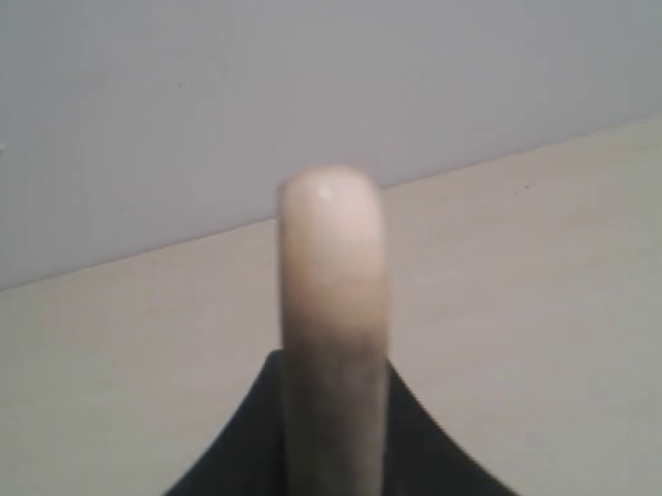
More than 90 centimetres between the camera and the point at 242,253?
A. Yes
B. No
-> B
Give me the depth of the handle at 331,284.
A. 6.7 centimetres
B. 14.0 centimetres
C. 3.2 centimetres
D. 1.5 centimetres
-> A
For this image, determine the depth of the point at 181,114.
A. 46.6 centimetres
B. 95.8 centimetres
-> A
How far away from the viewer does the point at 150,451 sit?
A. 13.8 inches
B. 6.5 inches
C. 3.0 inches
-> A
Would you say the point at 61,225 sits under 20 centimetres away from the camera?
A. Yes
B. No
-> B
